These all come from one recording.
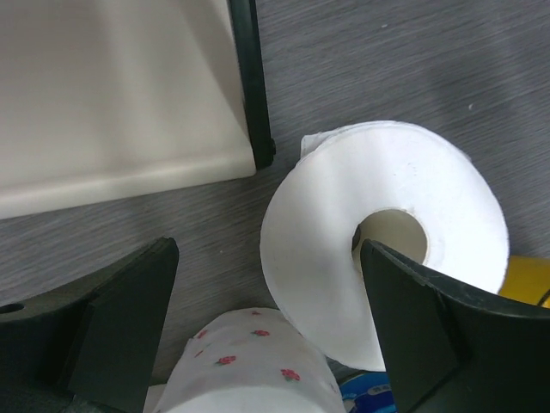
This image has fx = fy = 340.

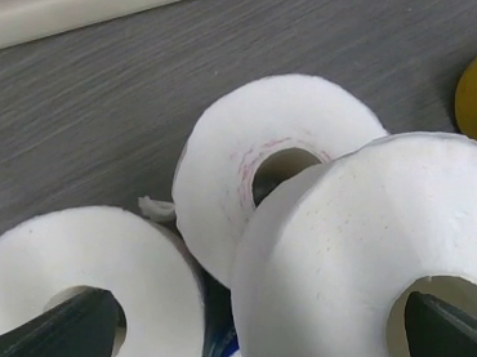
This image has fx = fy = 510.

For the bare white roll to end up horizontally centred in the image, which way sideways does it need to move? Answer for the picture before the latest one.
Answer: left
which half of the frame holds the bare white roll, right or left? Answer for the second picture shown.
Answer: right
